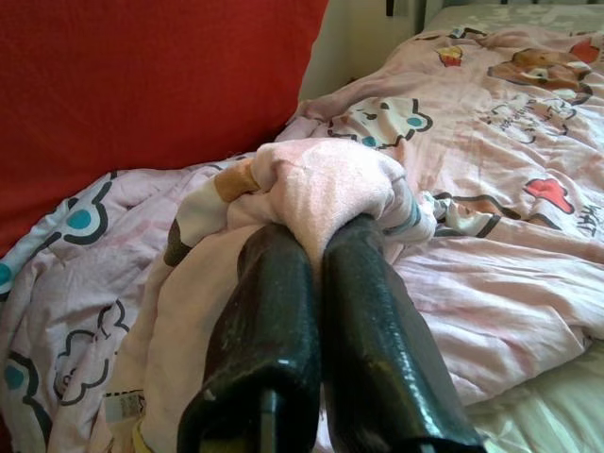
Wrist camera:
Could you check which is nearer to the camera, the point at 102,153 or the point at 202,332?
point at 202,332
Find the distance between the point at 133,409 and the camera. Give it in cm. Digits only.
16.1
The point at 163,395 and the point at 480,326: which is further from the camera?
point at 480,326
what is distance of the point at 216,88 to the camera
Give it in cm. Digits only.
54.6
